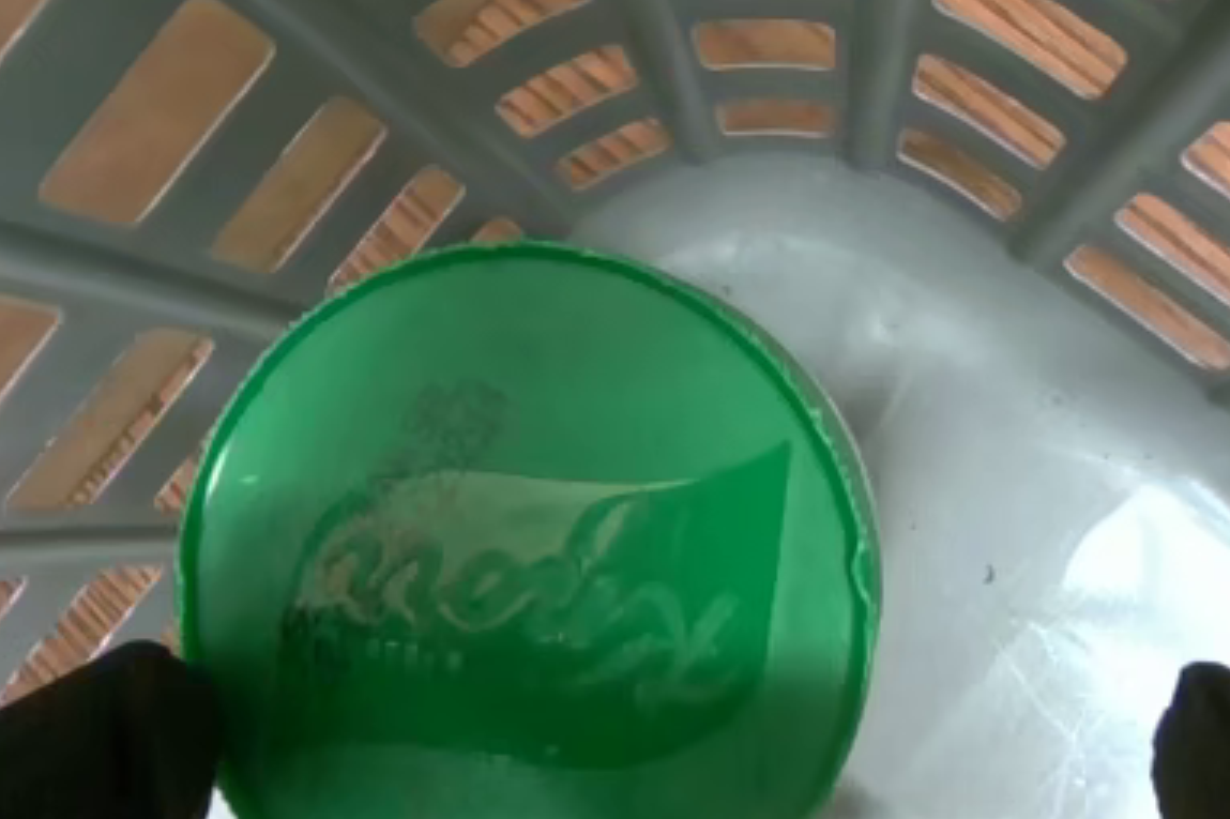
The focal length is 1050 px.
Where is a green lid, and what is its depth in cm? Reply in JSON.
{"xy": [534, 598], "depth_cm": 8.8}
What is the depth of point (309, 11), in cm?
9.7
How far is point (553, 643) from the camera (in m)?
0.088
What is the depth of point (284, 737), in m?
0.091
